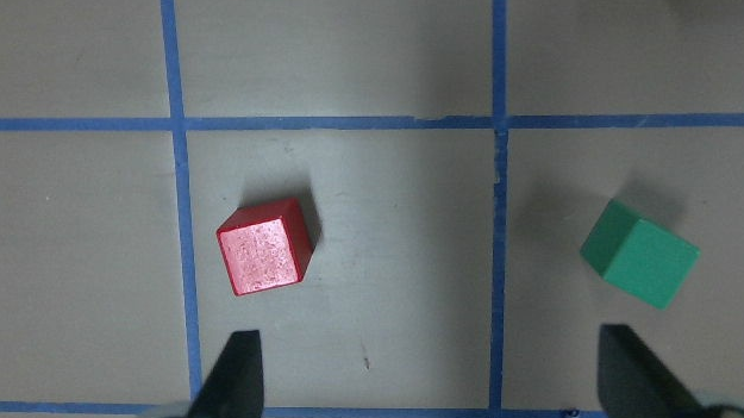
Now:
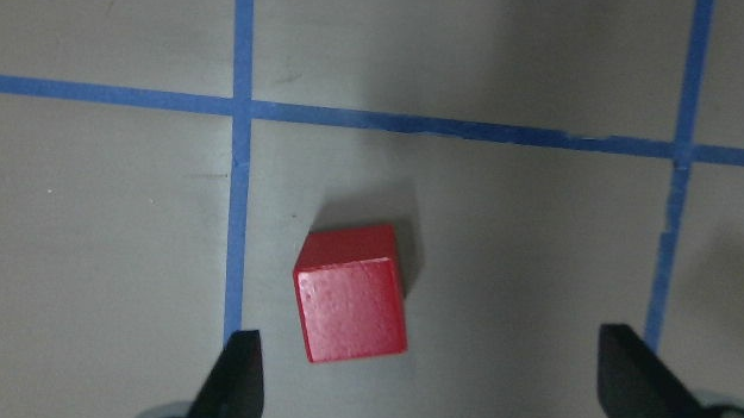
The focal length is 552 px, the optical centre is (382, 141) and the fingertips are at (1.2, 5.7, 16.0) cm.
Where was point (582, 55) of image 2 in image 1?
[416, 61]
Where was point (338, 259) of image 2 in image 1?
[250, 221]
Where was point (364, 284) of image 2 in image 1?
[267, 235]
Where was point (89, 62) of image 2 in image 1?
[66, 102]
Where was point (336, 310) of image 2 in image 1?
[249, 256]
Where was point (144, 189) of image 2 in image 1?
[115, 190]
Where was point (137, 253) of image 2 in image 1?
[115, 236]
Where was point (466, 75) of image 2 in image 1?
[335, 84]
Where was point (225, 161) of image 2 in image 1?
[170, 163]
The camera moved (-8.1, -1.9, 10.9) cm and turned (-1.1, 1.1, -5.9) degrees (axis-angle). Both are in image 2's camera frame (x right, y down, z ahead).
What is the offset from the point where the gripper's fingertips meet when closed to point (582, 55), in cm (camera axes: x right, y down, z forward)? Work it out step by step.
Same point in image 1: (416, 61)
Lens distortion: small
Corrected for the turn = (416, 61) rotated by (1.1, -1.1, 5.9) degrees = (414, 54)
Disparity in x = 414 - 582 = -168 px
Pixels from centre = 414 - 382 = 32 px
Depth = (focal length * move right - pixels from centre * move ahead) / disparity = (552 * (-8.1) - 32 * 10.9) / (-168) = (-4471.2 - 348.8) / (-168) = -4820 / (-168) = 28.7 cm
Right of the camera = (x - centre x) * depth / focal length = (582 - 382) * 28.7 / 552 = 10.4 cm
Down from the camera = (y - centre y) * depth / focal length = (55 - 141) * 28.7 / 552 = -4.5 cm
From the fingertips = (right, down, depth) - fingertips = (10.4, -4.5, 28.7) - (1.2, 5.7, 16.0) = (9.2, -10.2, 12.7) cm
If I closed now, would that point be between the fingertips? no
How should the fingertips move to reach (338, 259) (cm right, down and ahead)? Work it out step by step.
Same point in image 1: (250, 221)
Lens distortion: small
Corrected for the turn = (250, 221) rotated by (1.1, -1.1, 5.9) degrees = (232, 196)
Disparity in x = 232 - 338 = -106 px
Pixels from centre = 232 - 382 = -150 px
Depth = (focal length * move right - pixels from centre * move ahead) / disparity = (552 * (-8.1) - (-150) * 10.9) / (-106) = (-4471.2 - (-1635)) / (-106) = -2836.2 / (-106) = 26.8 cm
Right of the camera = (x - centre x) * depth / focal length = (338 - 382) * 26.8 / 552 = -2.1 cm
Down from the camera = (y - centre y) * depth / focal length = (259 - 141) * 26.8 / 552 = 5.7 cm
From the fingertips = (right, down, depth) - fingertips = (-2.1, 5.7, 26.8) - (1.2, 5.7, 16.0) = (-3.3, 0.0, 10.8) cm
If I closed now, would that point be between the fingertips? no
